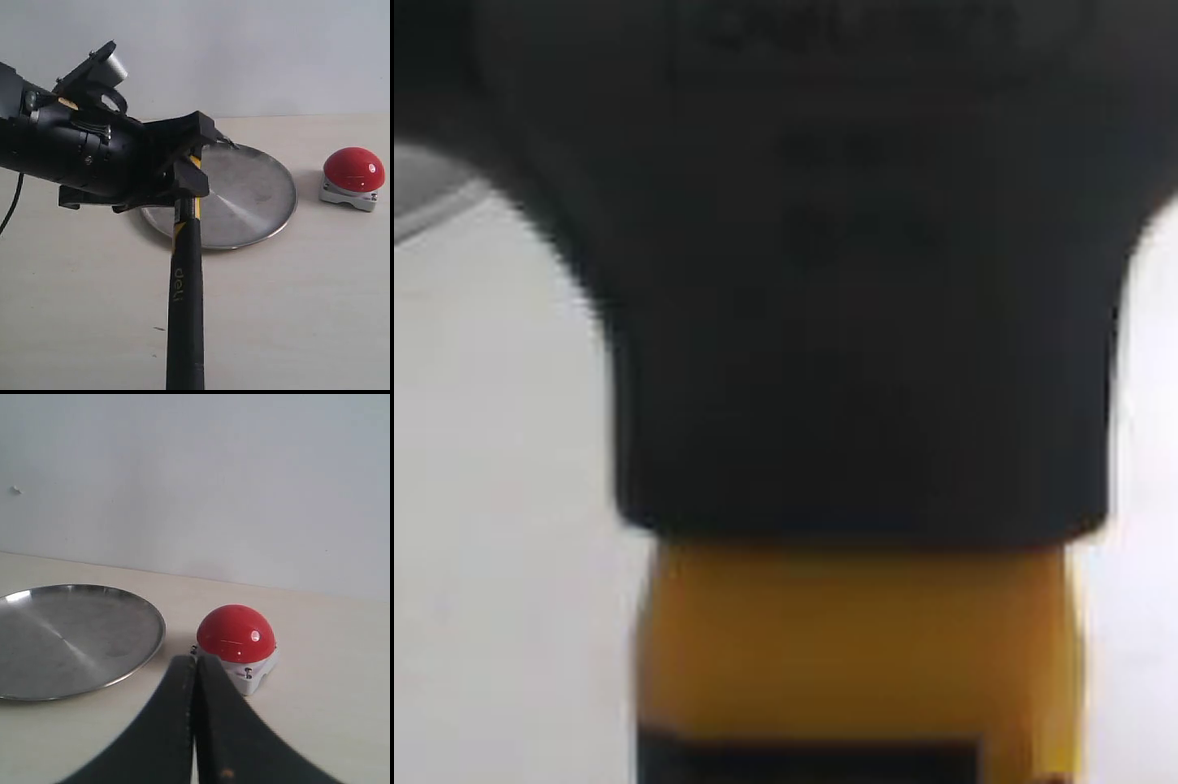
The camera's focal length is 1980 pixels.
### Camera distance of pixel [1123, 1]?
approximately 9.1 centimetres

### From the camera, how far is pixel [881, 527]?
approximately 9.7 centimetres

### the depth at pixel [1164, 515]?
approximately 42.7 centimetres

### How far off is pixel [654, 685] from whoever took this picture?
approximately 10.2 centimetres

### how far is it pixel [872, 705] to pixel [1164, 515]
approximately 33.6 centimetres

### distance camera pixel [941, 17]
approximately 9.0 centimetres

